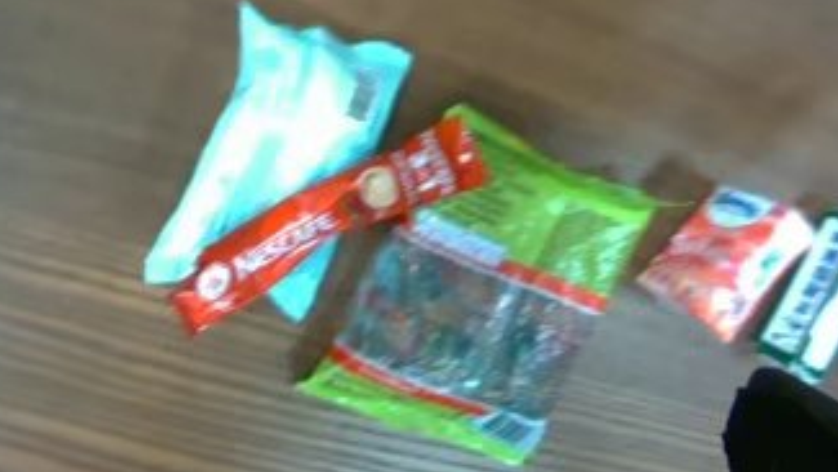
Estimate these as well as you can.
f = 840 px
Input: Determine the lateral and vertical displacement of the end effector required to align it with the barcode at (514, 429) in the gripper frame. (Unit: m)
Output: About 0.102 m to the right and 0.262 m down.
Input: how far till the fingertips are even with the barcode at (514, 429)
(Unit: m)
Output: 0.247 m forward.
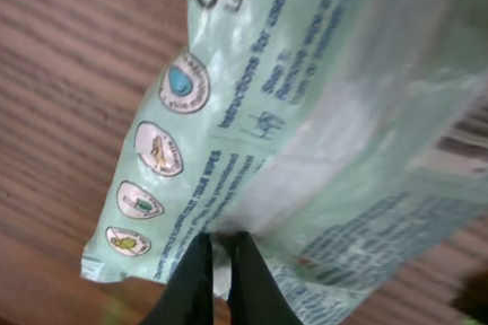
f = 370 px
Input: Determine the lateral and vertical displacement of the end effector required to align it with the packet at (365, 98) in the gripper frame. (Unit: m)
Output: About 0.032 m to the right and 0.042 m up.
